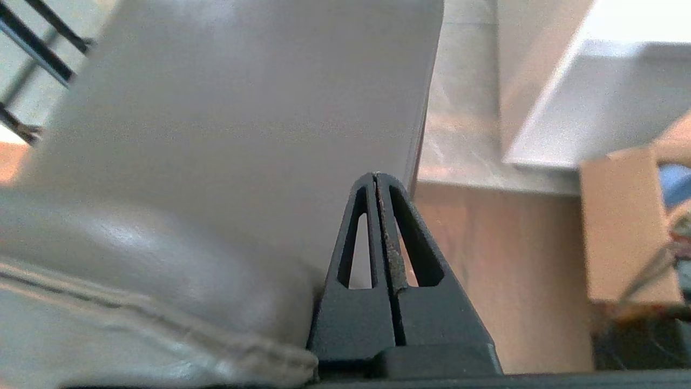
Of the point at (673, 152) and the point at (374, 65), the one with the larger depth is the point at (673, 152).
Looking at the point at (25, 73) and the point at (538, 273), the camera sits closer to the point at (538, 273).
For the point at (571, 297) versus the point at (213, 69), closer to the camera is the point at (213, 69).
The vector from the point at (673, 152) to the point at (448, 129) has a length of 49.8 centimeters.
